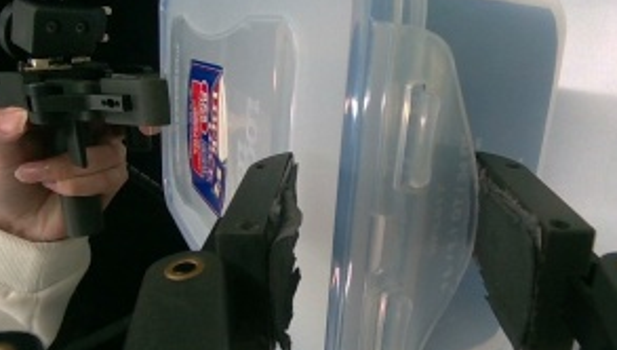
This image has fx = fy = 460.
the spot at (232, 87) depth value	18.5 cm
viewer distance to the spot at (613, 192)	12.8 cm
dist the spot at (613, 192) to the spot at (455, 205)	7.5 cm
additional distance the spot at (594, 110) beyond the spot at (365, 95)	6.8 cm
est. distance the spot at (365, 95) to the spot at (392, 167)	1.3 cm
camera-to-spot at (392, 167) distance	7.5 cm
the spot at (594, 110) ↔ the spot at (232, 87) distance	13.1 cm
